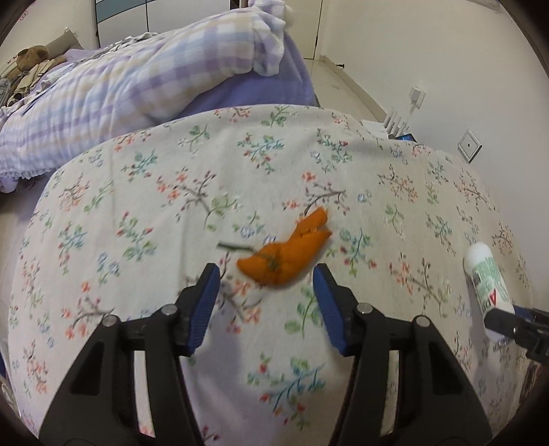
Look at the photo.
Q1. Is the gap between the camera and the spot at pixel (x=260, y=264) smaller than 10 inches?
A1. Yes

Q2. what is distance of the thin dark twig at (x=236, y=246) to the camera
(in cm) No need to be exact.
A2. Maybe 15 centimeters.

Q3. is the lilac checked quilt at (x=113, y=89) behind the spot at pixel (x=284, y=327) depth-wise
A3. Yes

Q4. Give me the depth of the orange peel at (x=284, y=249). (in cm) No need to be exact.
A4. Maybe 13 centimeters.

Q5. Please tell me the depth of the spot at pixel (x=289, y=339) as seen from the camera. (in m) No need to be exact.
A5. The depth is 0.11 meters.

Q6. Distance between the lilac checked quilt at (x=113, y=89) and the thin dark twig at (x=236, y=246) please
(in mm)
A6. It's about 317 millimeters.

